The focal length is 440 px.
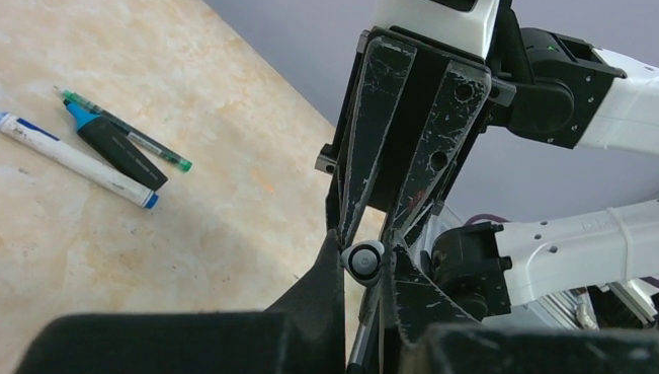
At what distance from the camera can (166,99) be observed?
1.509 feet

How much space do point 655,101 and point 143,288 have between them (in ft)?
1.247

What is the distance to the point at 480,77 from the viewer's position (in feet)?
0.625

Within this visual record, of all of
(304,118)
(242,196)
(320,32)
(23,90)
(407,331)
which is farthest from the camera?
(320,32)

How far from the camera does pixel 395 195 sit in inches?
8.13

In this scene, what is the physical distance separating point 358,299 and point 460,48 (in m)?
0.341

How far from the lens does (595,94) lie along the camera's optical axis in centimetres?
26.6

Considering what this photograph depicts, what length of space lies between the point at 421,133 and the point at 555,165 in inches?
22.16

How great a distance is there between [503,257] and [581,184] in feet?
1.255

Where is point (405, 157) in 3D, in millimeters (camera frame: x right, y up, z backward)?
(36, 14, -205)

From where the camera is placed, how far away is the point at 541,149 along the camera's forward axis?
66.0 cm

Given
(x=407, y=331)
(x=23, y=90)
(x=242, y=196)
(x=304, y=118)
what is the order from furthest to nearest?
(x=304, y=118), (x=242, y=196), (x=23, y=90), (x=407, y=331)

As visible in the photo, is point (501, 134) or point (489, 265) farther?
point (501, 134)

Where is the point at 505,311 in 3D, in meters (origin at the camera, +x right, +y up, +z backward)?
(0.159, -0.112, -0.381)

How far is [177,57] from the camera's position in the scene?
1.675ft

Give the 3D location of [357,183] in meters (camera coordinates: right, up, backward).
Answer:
(0.014, 0.001, -0.202)

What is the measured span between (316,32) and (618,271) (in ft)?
1.662

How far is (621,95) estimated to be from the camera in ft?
0.873

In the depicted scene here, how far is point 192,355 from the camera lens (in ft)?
0.109

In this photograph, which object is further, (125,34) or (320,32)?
(320,32)

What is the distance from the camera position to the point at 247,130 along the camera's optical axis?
51.9 centimetres

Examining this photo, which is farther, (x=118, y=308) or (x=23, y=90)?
(x=23, y=90)

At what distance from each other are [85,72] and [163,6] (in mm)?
181
